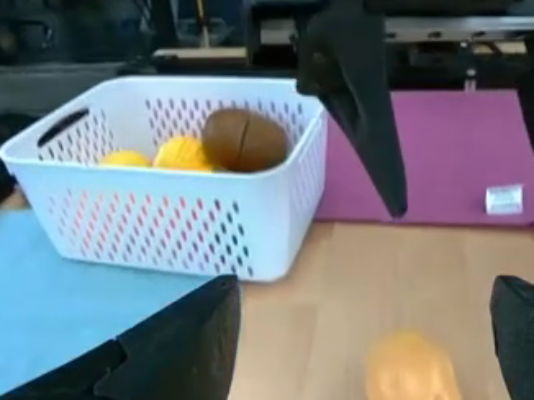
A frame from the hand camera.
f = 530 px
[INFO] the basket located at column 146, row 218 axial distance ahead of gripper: 20.2 centimeters
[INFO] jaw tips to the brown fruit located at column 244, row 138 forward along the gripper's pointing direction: 28.0 centimeters
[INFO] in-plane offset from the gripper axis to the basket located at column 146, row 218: 11.6 centimeters to the left / 6.0 centimeters down
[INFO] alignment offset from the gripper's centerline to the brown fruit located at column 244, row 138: 6.6 centimeters to the left / 2.8 centimeters down
